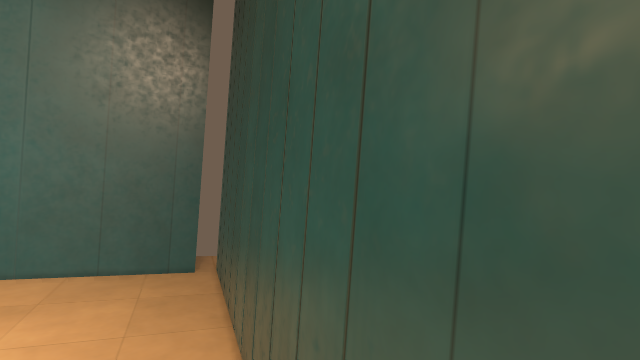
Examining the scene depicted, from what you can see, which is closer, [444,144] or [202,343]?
[444,144]

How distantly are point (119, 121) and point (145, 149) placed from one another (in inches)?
9.09

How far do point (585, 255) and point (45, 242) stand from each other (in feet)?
8.550

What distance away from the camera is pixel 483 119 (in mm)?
309

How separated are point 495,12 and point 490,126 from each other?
0.106 m

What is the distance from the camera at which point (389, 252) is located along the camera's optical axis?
0.435m

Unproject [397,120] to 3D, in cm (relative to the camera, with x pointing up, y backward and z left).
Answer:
(7.9, -43.7, -10.2)

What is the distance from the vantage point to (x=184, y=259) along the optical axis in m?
2.322

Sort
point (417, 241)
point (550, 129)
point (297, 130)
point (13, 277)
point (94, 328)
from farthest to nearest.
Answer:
1. point (13, 277)
2. point (94, 328)
3. point (297, 130)
4. point (417, 241)
5. point (550, 129)

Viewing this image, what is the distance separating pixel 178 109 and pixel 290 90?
1637mm

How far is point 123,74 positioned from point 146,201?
839 millimetres

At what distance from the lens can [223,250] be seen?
6.930 ft

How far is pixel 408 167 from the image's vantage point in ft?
1.343

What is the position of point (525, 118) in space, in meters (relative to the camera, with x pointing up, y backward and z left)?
(0.050, -0.271, -0.168)

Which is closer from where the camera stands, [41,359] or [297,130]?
[297,130]

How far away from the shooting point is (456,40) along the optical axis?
348 millimetres

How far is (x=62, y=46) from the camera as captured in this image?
6.621 feet

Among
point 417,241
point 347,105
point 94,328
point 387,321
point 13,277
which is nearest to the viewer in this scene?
point 417,241

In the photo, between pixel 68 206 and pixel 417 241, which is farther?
pixel 68 206

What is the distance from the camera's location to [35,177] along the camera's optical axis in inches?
78.41

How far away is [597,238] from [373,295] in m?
0.295

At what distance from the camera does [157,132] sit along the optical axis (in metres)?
2.230

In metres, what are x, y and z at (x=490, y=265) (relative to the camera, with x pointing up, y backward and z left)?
(-0.076, -0.292, -0.151)
